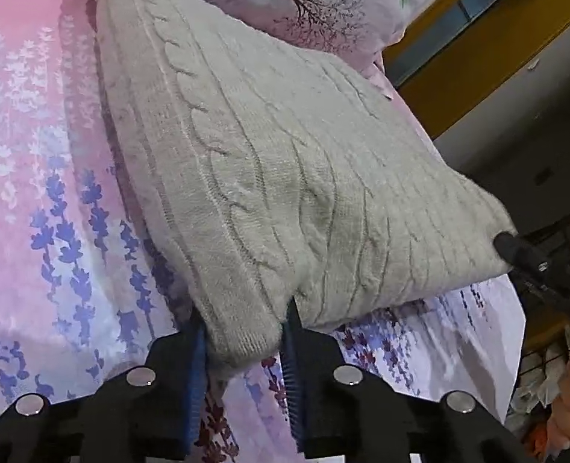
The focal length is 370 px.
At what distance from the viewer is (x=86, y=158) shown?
0.436 ft

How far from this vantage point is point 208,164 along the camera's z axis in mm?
111

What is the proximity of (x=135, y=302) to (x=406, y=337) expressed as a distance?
178 mm

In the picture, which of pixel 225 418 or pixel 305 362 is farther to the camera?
pixel 225 418

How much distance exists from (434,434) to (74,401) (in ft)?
0.265

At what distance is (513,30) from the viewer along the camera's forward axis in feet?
3.969

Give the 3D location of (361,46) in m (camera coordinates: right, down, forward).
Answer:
(0.092, -0.207, 0.381)

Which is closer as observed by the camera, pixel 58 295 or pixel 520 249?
pixel 58 295

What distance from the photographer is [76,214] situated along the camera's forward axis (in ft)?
0.390

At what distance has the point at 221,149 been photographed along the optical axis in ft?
0.372

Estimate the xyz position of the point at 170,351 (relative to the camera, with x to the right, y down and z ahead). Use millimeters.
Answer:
(-28, 31, 88)

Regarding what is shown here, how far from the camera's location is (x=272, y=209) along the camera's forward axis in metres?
0.120

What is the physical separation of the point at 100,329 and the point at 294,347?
0.062 m

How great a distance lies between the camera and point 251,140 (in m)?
0.121

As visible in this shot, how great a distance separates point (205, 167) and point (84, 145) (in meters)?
0.065

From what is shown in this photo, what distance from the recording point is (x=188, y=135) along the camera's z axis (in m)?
0.112

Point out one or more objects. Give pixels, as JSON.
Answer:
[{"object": "beige cable-knit sweater", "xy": [266, 158]}]

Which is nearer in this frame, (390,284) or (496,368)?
(390,284)
